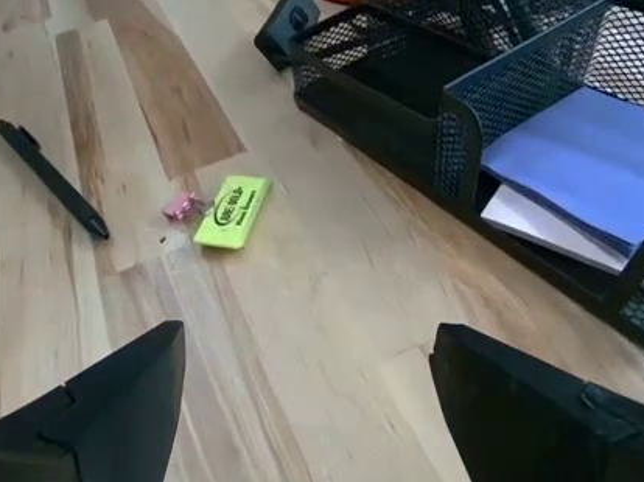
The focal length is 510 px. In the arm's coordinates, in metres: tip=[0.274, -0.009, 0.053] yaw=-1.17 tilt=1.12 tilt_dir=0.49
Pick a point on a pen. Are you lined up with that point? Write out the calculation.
Pen: at (52, 178)
Going straight down, the gripper lands at: (339, 459)
Offset right in the image ≈ -0.141 m
Offset up in the image ≈ 0.155 m
Image right, in the arm's axes = (cos(yaw), sin(yaw)) = (cos(-1.17), sin(-1.17)) = (0.390, -0.921)
Image up, in the arm's axes = (-sin(yaw), cos(yaw)) = (0.921, 0.390)
Move = offset right × image right + offset up × image up = -0.141 × (0.390, -0.921) + 0.155 × (0.921, 0.390) = (0.088, 0.190) m
Target = tip + move = (0.274, -0.009) + (0.088, 0.190) = (0.362, 0.181) m
Length of the move = √(0.088² + 0.190²) = 0.209 m
Lined up (within 0.02 m)? 0.209 ≥ 0.02, so no
